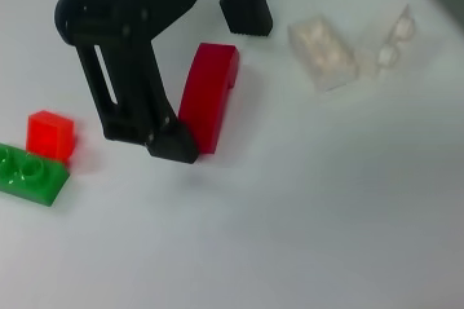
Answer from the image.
> If the dark red plastic block at pixel (215,67) tows the green block at pixel (13,171) behind it, which way is the pair heading in the image, left or right? Answer in JSON.
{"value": "right"}
> Which way do you tap the green block at pixel (13,171), left or right in this view, to close the gap between it and the dark red plastic block at pixel (215,67)? Answer in JSON.
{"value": "right"}
> A caption banner slides in from one edge of the photo. From which edge, bottom or top, must it come to cover the dark red plastic block at pixel (215,67) before the green block at pixel (13,171)? Answer in JSON.
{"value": "top"}
